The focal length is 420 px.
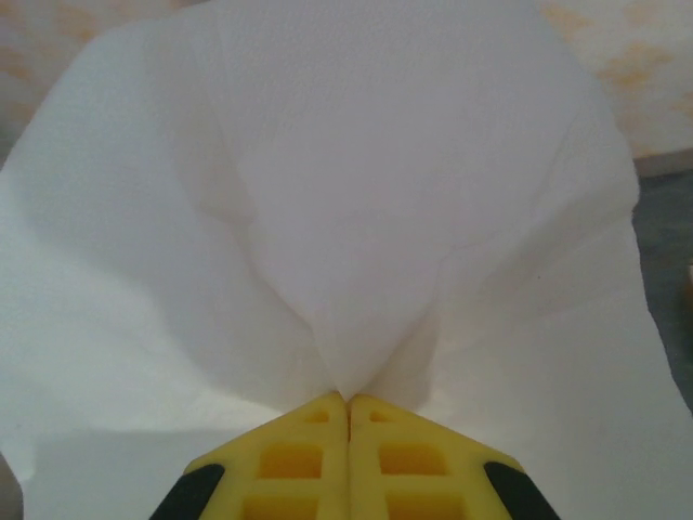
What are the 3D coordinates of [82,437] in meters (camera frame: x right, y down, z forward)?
(-0.079, 0.053, 0.123)

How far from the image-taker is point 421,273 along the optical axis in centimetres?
12.6

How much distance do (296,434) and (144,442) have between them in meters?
0.076

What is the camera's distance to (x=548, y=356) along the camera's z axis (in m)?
0.129

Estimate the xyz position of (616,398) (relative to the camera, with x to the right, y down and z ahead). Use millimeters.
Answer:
(81, 43, 128)

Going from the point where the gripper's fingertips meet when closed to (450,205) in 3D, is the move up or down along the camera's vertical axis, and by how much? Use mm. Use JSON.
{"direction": "up", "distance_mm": 50}

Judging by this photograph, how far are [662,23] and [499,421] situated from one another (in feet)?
1.478

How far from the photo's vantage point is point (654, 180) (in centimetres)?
51.9

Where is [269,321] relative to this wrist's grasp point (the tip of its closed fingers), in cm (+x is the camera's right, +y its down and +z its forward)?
(-2.4, -1.6, 3.0)

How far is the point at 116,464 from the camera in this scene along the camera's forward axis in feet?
0.402

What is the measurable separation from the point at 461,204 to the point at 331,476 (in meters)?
0.088

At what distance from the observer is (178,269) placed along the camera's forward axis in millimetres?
124

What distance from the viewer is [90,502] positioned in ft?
0.395

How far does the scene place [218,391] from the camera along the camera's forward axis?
0.124 metres

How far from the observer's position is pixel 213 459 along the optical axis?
6.5cm

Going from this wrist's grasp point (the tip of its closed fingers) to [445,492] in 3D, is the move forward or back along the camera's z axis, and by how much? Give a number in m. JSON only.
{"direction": "back", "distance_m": 0.036}

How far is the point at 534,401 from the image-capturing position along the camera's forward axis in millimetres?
127

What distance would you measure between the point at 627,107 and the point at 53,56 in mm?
696

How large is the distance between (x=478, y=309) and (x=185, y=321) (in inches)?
3.39

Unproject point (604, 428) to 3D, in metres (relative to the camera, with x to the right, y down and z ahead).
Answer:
(0.078, 0.052, 0.128)

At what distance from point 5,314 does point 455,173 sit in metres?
0.137

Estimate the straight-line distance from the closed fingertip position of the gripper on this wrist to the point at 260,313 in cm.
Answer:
4.5
